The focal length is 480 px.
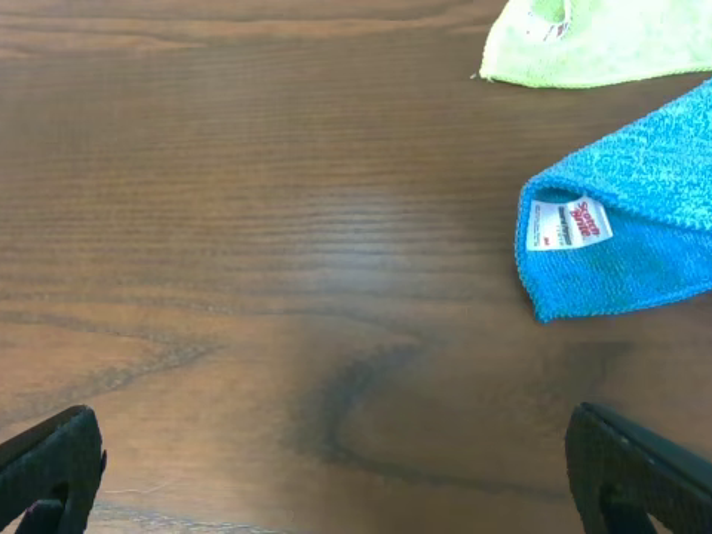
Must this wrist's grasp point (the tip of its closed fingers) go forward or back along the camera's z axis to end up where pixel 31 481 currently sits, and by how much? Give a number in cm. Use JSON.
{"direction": "back", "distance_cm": 2.3}

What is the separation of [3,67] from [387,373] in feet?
0.926

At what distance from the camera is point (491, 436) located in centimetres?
17.4

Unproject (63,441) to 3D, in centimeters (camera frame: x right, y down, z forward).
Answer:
(-5.1, 3.0, 8.0)

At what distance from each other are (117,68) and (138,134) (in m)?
0.055

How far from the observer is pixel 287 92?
0.252 meters

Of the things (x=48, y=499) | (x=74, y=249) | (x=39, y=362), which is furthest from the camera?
(x=74, y=249)

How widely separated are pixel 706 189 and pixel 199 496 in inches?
8.54

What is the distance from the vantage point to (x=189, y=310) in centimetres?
19.7

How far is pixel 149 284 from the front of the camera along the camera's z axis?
0.665 feet

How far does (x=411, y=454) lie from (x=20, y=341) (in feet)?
0.541

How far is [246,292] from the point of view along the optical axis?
200 millimetres

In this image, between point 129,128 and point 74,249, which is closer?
point 74,249

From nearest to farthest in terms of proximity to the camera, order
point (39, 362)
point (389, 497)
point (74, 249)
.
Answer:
point (389, 497) → point (39, 362) → point (74, 249)

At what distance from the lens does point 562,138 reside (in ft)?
0.767

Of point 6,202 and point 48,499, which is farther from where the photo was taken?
point 6,202

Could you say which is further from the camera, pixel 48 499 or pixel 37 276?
pixel 37 276

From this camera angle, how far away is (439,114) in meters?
0.243

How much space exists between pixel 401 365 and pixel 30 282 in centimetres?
16.6

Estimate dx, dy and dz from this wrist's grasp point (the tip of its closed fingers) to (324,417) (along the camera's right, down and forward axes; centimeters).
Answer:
(-0.6, 2.1, 8.3)

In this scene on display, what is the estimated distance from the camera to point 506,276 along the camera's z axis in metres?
0.202

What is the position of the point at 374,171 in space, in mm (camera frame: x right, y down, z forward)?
(8, -45, 228)

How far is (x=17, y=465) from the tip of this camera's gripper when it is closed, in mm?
52

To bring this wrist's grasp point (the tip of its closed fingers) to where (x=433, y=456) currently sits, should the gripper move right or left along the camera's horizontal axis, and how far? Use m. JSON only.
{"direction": "right", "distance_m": 0.033}

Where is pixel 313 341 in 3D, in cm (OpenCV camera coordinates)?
(-1.7, 3.0, 19.0)

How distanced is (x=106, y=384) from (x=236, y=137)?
131 millimetres

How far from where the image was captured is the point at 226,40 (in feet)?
0.893
